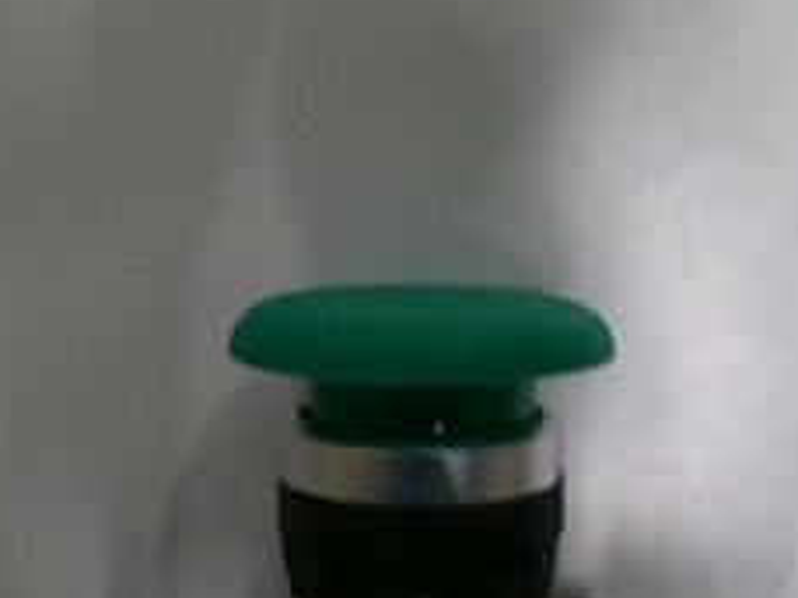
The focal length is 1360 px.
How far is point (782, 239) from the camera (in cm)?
16.7
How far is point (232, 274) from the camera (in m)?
0.166
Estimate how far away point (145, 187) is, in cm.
16.5
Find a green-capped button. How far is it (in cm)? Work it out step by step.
Location: (407, 361)
Opposite edges: (235, 357), (581, 368)
Apparent span = √((581 - 235)² + (368 - 357)²) = 346 px
Actual span ≈ 3.7 cm
Depth = focal length × actual span / apparent span = 1360 × 3.7 / 346 = 14.5 cm
